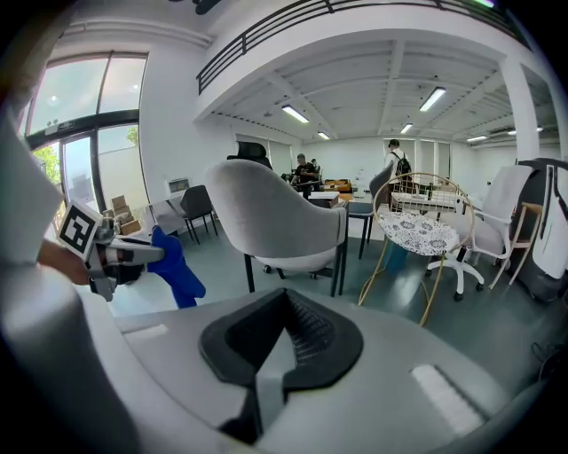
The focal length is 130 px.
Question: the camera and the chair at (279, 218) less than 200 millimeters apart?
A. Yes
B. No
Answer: B. No

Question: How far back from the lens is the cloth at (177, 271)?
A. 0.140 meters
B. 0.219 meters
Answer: B. 0.219 meters

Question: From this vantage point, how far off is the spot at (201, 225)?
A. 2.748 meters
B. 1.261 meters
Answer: A. 2.748 meters

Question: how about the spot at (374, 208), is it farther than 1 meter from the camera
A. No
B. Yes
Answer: A. No

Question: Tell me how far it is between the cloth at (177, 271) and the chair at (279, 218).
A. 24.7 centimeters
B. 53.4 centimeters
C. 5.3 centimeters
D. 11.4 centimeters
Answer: A. 24.7 centimeters

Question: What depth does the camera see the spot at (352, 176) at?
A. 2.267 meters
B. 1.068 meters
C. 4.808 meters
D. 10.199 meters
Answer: C. 4.808 meters

